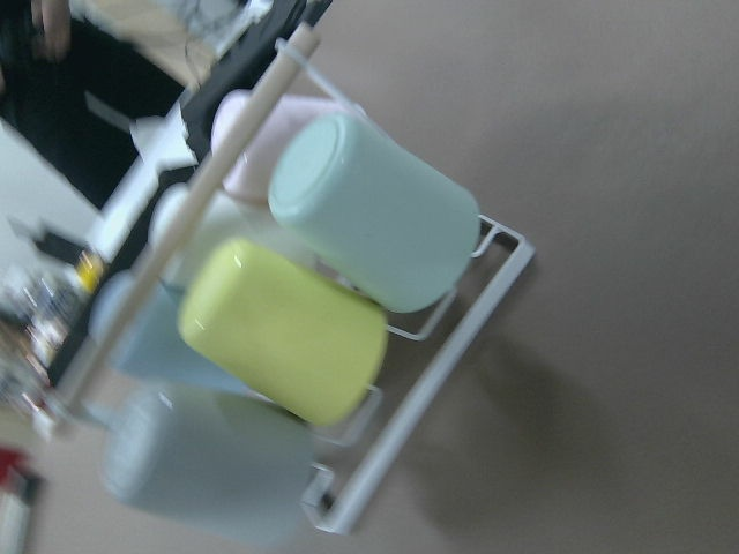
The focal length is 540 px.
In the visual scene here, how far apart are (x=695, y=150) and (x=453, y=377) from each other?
7.40 inches

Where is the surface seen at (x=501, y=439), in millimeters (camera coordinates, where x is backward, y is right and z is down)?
(-299, 73, 89)

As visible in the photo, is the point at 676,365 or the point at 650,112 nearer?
the point at 676,365

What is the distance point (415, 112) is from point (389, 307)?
10.46 inches

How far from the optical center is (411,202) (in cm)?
24.0

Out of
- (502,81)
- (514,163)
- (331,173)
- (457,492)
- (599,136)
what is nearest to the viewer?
(331,173)

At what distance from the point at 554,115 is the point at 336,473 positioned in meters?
0.287

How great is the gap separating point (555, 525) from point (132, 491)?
0.199m

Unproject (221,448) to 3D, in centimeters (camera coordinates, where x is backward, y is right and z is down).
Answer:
(-25.0, -6.9, 7.8)

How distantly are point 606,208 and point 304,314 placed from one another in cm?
19.0

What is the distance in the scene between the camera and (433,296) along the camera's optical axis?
0.863ft

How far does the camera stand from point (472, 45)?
0.467m

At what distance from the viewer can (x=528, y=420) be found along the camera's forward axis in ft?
0.962

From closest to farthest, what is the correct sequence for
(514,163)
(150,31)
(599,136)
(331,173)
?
(331,173)
(599,136)
(514,163)
(150,31)

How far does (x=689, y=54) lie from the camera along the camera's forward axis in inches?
12.65

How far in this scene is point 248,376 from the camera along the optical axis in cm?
25.9

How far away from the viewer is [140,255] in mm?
743

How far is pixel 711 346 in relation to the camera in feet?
0.819

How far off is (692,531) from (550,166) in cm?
22.4

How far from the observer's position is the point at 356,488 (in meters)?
0.337

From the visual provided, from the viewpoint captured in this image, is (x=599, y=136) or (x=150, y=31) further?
(x=150, y=31)

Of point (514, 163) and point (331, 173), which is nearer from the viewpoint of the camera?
point (331, 173)

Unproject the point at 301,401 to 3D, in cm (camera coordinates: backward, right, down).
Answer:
(-26.6, -3.4, 6.0)
